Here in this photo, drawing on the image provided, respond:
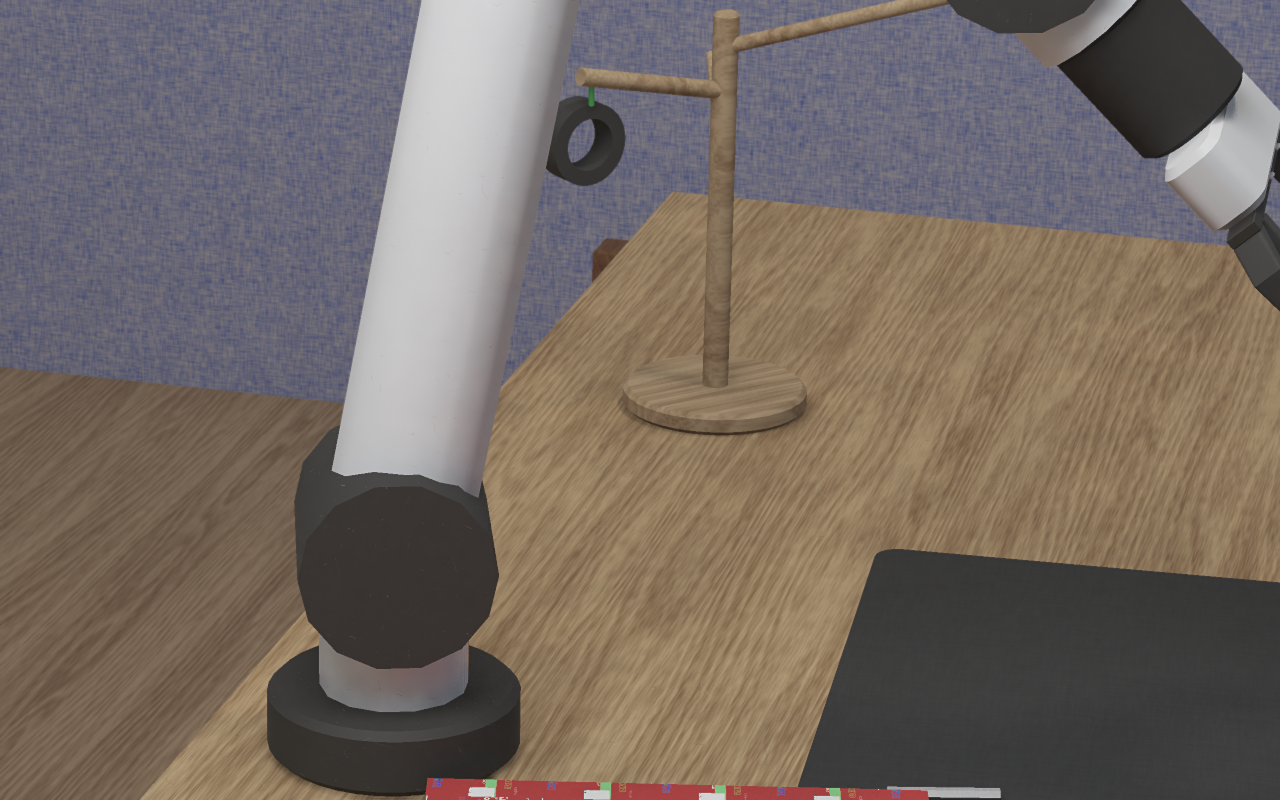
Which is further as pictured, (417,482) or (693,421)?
(693,421)

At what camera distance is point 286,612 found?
179.30 inches

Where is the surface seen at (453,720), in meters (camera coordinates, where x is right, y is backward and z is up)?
(-0.092, -1.981, -0.157)

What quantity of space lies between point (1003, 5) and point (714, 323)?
1.987ft

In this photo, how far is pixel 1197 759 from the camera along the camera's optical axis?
2.040 meters

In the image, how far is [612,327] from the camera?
8.697 ft

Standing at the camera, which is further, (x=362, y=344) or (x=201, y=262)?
(x=201, y=262)

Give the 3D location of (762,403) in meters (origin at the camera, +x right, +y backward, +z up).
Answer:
(0.075, -2.479, -0.002)

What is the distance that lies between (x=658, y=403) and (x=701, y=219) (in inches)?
16.70

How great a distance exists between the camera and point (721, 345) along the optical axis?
2.495 metres

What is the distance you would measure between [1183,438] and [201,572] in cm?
234.3

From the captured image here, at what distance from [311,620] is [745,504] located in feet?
1.525

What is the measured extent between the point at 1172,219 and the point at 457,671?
117.08 inches

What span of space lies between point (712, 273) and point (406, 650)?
0.577 meters

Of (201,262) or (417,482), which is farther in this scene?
(201,262)

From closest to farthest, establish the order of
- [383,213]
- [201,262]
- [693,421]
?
[383,213], [693,421], [201,262]

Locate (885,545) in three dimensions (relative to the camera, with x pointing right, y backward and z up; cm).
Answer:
(14.0, -230.3, -8.3)

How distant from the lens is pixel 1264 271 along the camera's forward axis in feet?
6.324

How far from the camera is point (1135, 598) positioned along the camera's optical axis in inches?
88.06

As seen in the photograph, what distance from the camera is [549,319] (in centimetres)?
509.7

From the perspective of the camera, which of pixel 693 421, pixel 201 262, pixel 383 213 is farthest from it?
pixel 201 262

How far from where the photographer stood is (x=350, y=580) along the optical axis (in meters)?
1.946

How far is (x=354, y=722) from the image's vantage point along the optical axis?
197.7 cm
